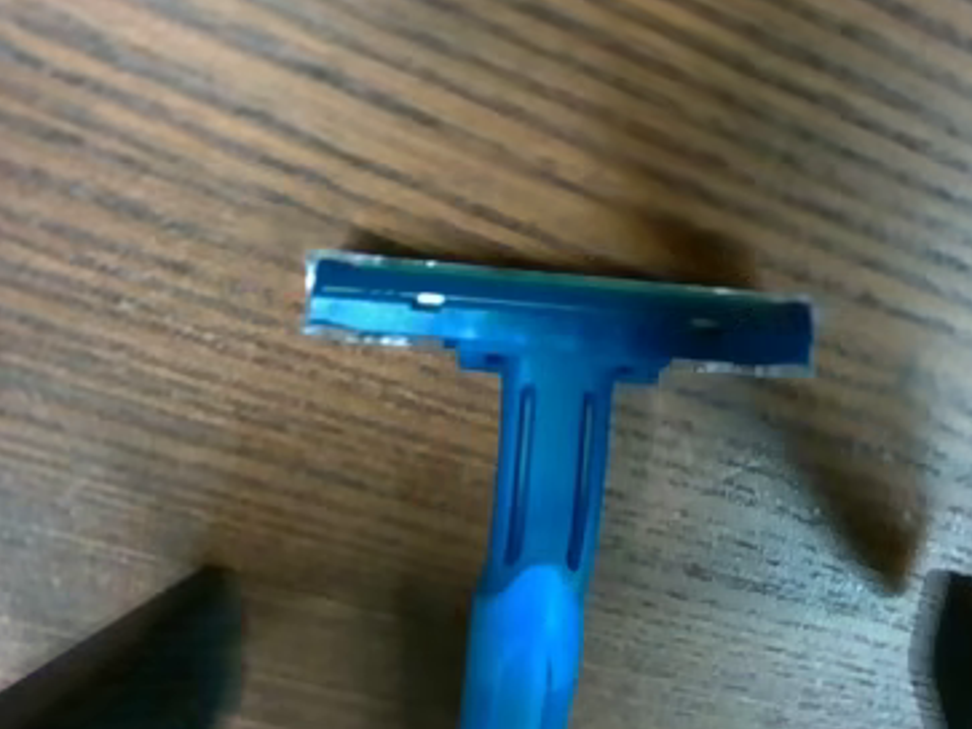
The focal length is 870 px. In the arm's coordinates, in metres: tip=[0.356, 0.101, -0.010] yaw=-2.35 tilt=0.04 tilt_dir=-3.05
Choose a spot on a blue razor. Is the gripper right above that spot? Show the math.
Blue razor: at (539, 465)
Spot straight below the gripper: (575, 592)
Offset right in the picture ≈ -0.003 m
Offset up in the picture ≈ 0.028 m
Picture right, in the arm's axes = (cos(yaw), sin(yaw)) = (cos(-2.35), sin(-2.35)) = (-0.703, -0.711)
Picture up, in the arm's axes = (-sin(yaw), cos(yaw)) = (0.711, -0.703)
Move = offset right × picture right + offset up × picture up = -0.003 × (-0.703, -0.711) + 0.028 × (0.711, -0.703) = (0.022, -0.018) m
Target = tip + move = (0.356, 0.101) + (0.022, -0.018) = (0.378, 0.083) m
Distance to move = √(0.022² + (-0.018)²) = 0.028 m
Lined up (within 0.02 m)? 0.028 ≥ 0.02, so no
